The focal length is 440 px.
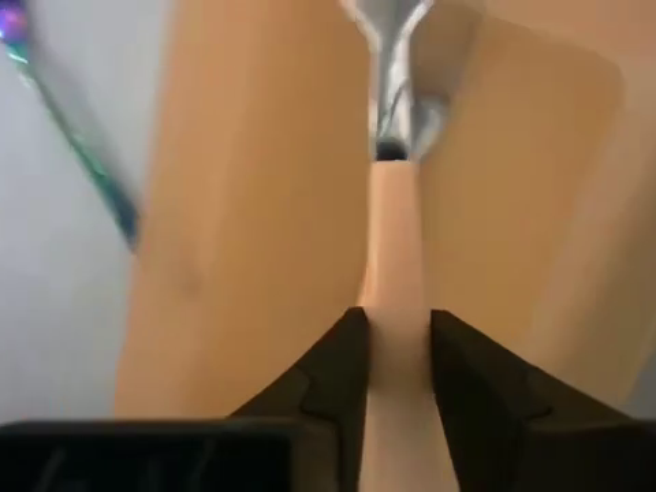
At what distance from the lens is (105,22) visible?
0.18 meters

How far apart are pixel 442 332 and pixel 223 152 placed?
0.462 feet

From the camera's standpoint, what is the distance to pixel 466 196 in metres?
0.20

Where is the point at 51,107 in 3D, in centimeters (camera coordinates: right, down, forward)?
(-11.5, -5.8, 19.1)

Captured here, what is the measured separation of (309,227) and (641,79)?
0.534ft

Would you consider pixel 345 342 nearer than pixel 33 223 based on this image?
Yes

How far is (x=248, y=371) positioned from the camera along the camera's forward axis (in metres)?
0.23

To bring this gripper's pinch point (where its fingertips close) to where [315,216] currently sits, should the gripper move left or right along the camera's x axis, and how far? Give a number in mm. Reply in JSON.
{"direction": "left", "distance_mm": 24}

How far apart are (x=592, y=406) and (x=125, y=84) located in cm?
19.8

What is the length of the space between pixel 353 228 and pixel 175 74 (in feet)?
0.33

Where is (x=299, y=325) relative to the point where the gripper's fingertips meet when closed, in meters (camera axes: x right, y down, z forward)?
(-0.032, 0.020, 0.115)

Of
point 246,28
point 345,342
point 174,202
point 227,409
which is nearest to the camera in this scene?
point 345,342

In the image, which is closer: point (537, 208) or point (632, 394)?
point (537, 208)

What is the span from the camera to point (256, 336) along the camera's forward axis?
22.6 centimetres

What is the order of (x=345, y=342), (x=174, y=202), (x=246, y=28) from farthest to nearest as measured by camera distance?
(x=174, y=202)
(x=246, y=28)
(x=345, y=342)

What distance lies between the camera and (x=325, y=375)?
7.1 cm

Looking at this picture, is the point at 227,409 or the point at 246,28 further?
the point at 227,409

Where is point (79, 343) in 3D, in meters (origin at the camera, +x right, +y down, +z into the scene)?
(-0.123, 0.049, 0.227)

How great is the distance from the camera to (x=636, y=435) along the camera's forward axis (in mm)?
35

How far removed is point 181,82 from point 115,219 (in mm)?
68

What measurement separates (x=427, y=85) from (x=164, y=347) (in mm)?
177

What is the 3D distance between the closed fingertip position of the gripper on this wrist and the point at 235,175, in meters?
0.12

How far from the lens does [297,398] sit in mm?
63

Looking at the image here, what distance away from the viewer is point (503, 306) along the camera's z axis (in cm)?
22.1

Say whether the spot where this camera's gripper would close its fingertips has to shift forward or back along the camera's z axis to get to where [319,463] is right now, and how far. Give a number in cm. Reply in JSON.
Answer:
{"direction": "back", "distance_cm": 7.0}

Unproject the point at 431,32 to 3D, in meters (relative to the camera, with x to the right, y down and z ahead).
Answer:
(0.043, -0.088, 0.180)

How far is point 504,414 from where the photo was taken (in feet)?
0.19
